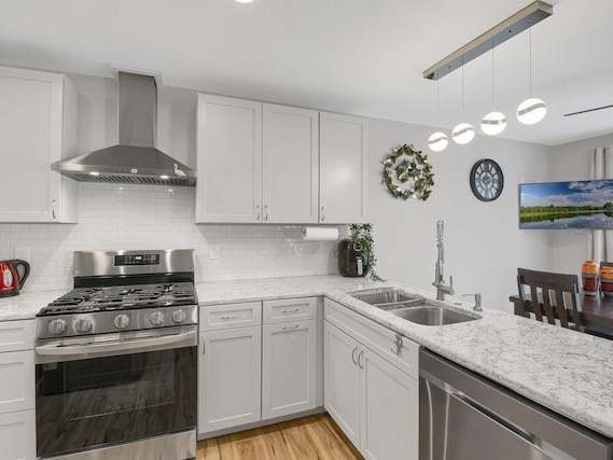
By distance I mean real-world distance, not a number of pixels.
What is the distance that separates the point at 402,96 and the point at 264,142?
128 cm

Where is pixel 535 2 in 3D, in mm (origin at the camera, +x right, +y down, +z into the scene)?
(1115, -1106, 1553)

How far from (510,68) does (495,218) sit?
219 cm

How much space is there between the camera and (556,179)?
14.2 feet

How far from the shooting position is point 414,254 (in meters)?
3.49

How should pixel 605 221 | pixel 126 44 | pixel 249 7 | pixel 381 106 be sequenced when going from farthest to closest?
pixel 605 221, pixel 381 106, pixel 126 44, pixel 249 7

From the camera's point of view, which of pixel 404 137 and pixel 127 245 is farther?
pixel 404 137

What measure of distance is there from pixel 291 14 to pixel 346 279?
2.04 metres

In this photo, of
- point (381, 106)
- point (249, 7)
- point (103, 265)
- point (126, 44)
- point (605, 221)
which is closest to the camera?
point (249, 7)

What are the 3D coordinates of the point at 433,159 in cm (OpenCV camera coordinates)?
(143, -79, 359)

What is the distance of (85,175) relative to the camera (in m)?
2.12

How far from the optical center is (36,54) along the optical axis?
6.74 feet

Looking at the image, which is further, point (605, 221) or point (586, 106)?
point (605, 221)

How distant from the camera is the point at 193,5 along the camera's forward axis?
1.61 meters

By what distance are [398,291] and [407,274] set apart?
1.19m

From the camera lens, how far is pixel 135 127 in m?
2.29

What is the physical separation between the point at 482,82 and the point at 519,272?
5.05 feet

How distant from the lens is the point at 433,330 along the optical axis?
1448 millimetres

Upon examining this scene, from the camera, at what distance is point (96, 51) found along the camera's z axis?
203cm

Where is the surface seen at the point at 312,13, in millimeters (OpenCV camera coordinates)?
(33, -1144, 1667)

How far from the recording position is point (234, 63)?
2170 mm

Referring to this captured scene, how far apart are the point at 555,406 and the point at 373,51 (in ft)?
6.59

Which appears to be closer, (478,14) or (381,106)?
(478,14)
